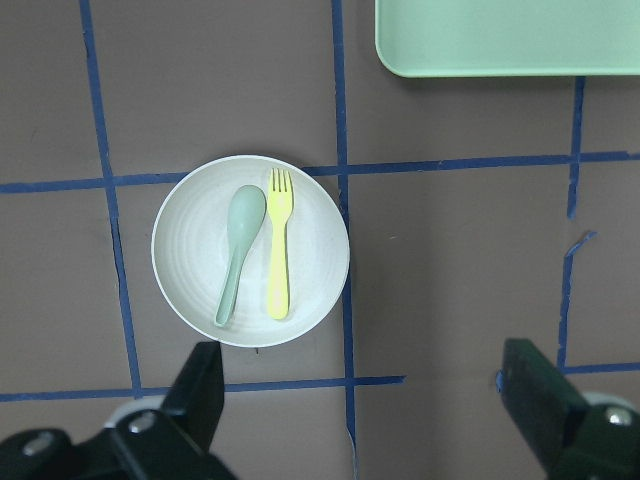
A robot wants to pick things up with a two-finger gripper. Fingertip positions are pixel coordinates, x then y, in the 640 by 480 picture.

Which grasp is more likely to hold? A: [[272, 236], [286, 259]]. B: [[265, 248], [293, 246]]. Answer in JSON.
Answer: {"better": "B", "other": "too_narrow"}

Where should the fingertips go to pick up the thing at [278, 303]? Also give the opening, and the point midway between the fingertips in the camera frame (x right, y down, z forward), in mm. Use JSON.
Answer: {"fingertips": [[261, 253], [297, 247]], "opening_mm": 38, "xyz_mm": [-52, 13, 492]}

